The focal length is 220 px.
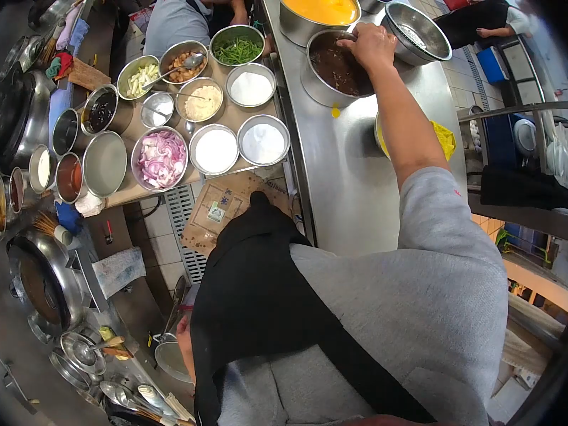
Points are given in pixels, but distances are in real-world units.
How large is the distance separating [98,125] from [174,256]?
42.19 inches

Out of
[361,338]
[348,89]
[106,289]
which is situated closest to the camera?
[361,338]

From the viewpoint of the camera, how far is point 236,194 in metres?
1.30

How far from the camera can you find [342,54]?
430 mm

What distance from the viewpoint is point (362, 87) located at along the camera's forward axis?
453mm

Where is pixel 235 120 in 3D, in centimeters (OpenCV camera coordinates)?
(-12.6, -24.9, 54.0)

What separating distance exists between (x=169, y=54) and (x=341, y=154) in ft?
1.83

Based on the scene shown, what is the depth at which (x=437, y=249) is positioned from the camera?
0.603ft

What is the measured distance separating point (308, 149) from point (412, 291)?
40.2 centimetres

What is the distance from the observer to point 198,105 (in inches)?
18.97

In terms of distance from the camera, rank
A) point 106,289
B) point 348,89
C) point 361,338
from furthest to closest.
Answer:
point 106,289 → point 348,89 → point 361,338

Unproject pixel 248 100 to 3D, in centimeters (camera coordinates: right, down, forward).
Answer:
(-8.5, -28.1, 49.0)

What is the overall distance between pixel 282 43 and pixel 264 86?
0.441 feet

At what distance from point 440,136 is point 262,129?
527 mm

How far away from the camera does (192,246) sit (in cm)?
131.5

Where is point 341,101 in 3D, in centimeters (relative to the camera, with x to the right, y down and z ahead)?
(14.6, -27.6, 48.3)

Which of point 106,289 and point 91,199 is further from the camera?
point 106,289

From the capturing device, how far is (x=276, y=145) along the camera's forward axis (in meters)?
0.53

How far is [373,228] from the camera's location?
0.53 meters

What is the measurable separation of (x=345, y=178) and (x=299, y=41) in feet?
1.25

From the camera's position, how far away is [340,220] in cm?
52.4

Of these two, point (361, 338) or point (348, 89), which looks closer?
point (361, 338)

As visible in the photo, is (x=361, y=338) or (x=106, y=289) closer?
(x=361, y=338)
